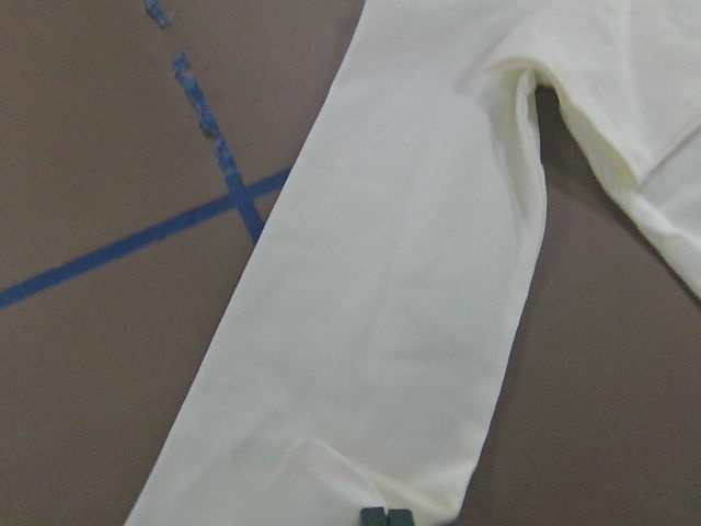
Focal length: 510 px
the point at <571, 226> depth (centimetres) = 27.4
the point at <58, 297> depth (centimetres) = 26.0
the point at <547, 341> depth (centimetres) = 24.9
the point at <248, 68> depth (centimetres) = 32.3
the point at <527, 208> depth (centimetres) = 27.5
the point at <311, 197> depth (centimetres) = 28.0
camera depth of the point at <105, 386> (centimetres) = 24.1
